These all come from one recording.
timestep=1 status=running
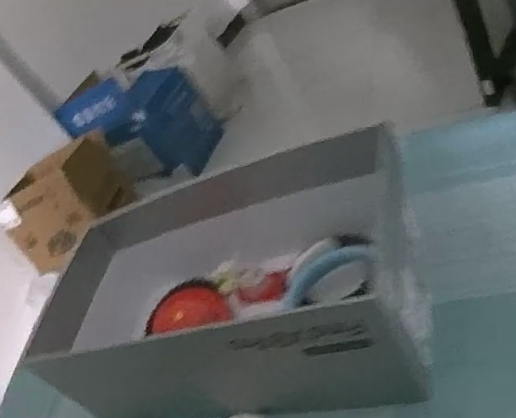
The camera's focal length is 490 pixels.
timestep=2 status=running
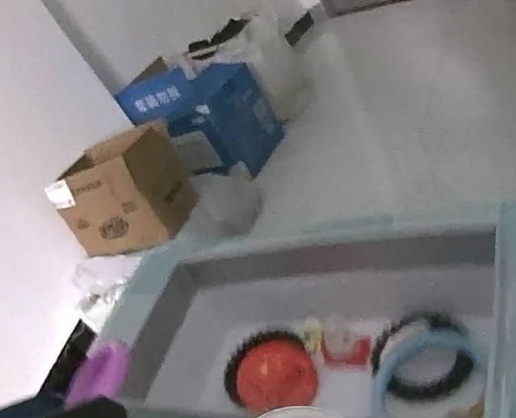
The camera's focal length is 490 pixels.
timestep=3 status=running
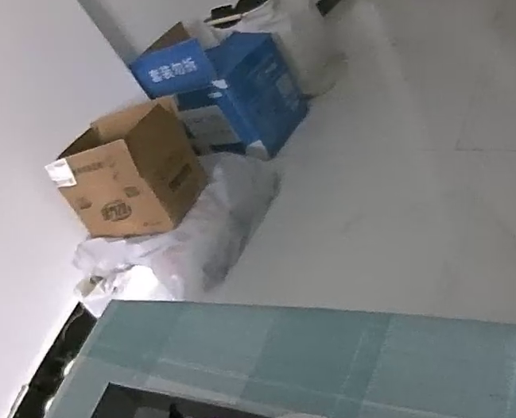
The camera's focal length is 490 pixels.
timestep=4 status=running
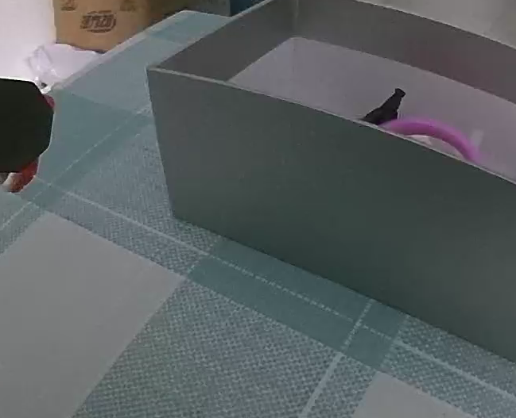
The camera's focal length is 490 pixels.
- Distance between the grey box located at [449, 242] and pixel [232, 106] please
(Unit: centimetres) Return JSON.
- {"value_cm": 7.0}
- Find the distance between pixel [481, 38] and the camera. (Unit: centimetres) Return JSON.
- {"value_cm": 17.5}
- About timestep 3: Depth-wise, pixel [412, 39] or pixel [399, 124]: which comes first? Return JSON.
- {"value": "pixel [399, 124]"}
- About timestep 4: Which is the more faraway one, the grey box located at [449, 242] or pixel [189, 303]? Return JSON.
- {"value": "pixel [189, 303]"}
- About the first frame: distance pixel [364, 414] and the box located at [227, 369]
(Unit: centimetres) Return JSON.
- {"value_cm": 5.6}
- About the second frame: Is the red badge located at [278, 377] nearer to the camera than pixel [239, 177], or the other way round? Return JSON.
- {"value": "red badge located at [278, 377]"}
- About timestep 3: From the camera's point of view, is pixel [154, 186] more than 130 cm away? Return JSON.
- {"value": false}
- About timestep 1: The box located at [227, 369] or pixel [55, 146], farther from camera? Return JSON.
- {"value": "pixel [55, 146]"}
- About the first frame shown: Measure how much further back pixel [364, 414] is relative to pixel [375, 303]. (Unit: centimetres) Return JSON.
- {"value_cm": 3.9}
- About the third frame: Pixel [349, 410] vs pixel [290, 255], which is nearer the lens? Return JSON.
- {"value": "pixel [349, 410]"}
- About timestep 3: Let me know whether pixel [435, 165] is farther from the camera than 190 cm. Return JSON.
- {"value": false}
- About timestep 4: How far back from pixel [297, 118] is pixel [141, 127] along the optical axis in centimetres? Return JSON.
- {"value_cm": 10.6}
